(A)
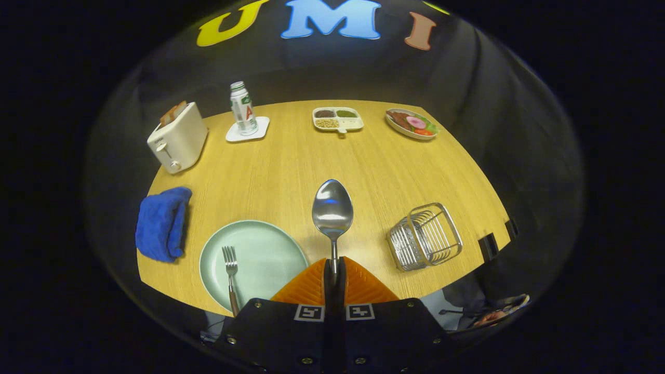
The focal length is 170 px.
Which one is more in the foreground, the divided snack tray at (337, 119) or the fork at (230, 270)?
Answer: the fork
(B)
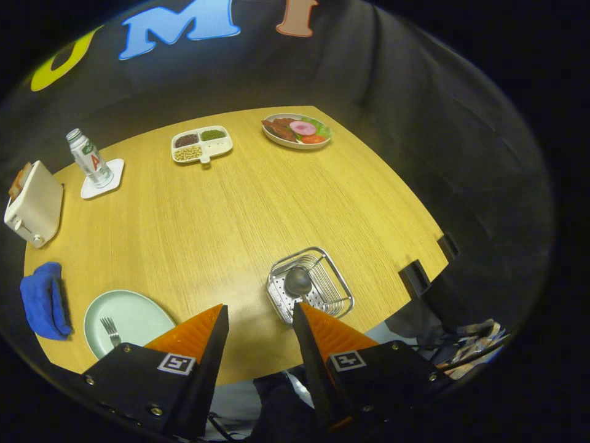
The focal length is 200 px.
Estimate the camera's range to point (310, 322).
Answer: approximately 11 centimetres
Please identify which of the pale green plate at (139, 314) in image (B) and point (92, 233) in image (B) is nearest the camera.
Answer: the pale green plate at (139, 314) in image (B)
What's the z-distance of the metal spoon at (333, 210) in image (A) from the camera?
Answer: approximately 16 centimetres
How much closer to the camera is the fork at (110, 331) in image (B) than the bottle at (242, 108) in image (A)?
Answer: 18 centimetres
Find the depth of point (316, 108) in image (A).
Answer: approximately 56 centimetres
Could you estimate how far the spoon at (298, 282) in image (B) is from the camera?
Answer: approximately 26 centimetres
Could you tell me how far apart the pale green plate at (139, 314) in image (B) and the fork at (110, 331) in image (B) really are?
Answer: approximately 8 centimetres
